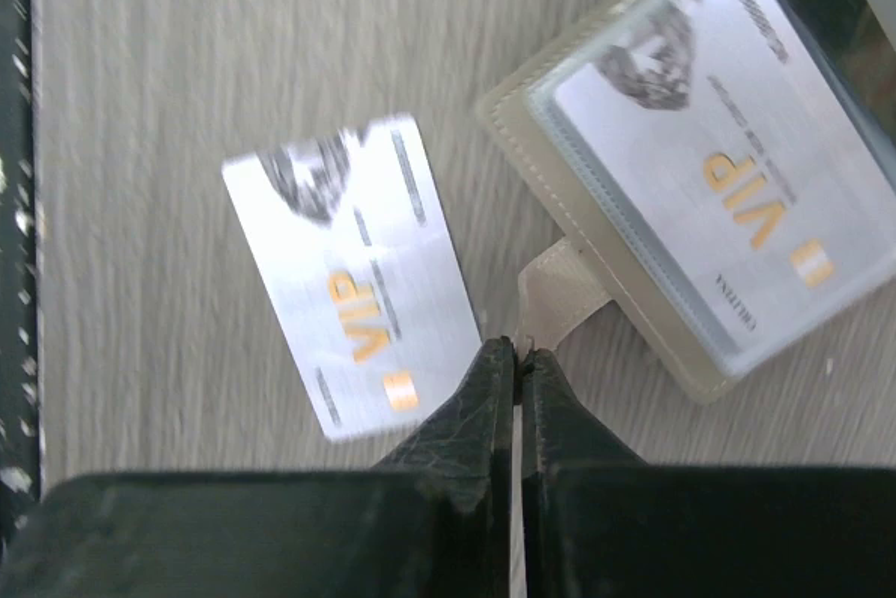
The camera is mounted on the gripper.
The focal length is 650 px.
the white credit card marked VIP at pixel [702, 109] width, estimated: 5.4 centimeters
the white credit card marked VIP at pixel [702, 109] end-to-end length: 8.7 centimeters
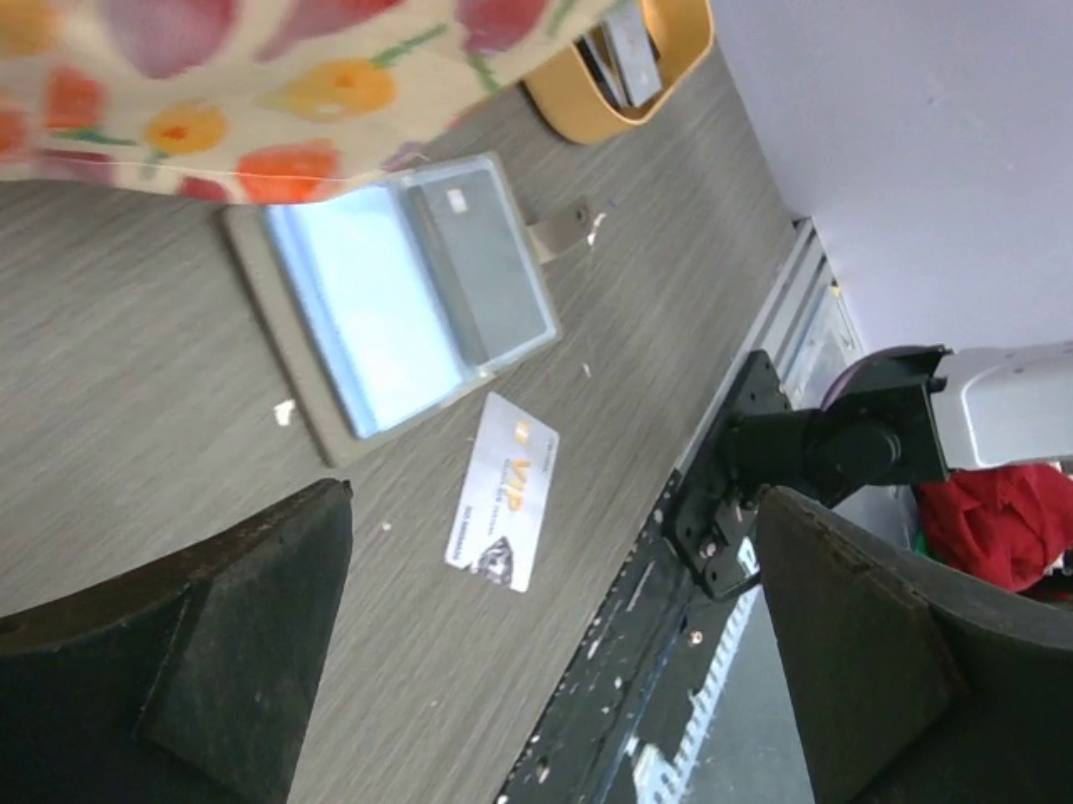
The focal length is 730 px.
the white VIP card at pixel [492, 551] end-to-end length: 8.3 centimeters
